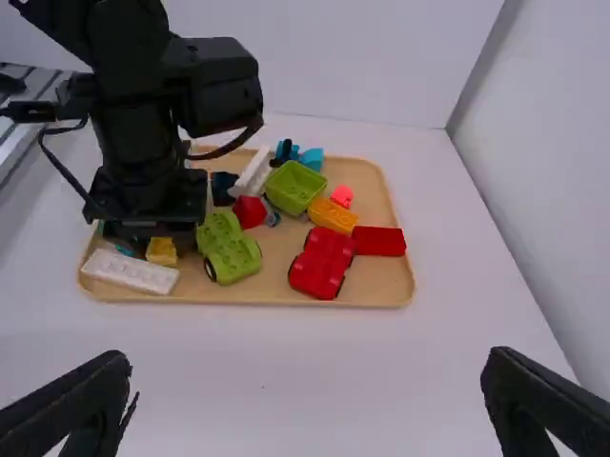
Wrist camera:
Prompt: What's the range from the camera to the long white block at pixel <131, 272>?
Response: Approximately 398 mm

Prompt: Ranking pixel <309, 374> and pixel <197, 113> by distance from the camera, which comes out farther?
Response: Pixel <309, 374>

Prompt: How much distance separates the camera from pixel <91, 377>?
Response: Approximately 79 mm

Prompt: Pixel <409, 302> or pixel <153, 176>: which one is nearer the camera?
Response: Pixel <153, 176>

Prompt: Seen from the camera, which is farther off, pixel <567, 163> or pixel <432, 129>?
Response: Pixel <432, 129>

